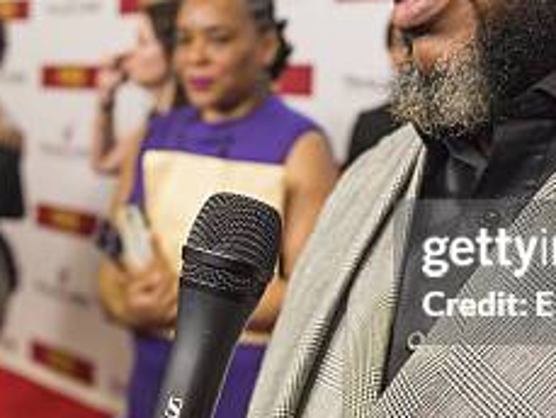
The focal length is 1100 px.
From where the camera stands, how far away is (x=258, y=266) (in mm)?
835

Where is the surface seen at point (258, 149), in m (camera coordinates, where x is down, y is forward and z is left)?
(-0.13, 2.31, 0.04)

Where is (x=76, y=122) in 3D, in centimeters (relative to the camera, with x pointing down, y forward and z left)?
(-37, 470, 87)

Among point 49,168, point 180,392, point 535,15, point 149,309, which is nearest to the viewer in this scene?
point 180,392

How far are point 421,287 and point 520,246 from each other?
13cm

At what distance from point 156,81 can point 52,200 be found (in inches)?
69.5

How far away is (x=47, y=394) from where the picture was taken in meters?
4.88

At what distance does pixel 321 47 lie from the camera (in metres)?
3.36

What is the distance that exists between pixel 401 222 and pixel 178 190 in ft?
4.28

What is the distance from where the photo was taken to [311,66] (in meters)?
3.39

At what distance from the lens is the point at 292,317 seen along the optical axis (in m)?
1.14

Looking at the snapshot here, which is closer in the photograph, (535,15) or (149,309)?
(535,15)

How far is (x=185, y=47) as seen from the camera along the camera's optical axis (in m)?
2.47

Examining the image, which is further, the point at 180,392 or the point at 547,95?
the point at 547,95

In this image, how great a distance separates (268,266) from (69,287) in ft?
13.5

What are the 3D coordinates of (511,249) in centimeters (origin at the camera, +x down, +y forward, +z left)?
(3, 91, -19)

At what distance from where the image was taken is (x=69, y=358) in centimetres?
481

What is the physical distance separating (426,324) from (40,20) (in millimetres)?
4136

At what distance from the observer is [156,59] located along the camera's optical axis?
328 cm

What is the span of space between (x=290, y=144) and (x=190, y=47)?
1.14ft

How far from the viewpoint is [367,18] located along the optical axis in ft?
10.5

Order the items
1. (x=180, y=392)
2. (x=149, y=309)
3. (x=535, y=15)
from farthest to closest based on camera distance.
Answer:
1. (x=149, y=309)
2. (x=535, y=15)
3. (x=180, y=392)
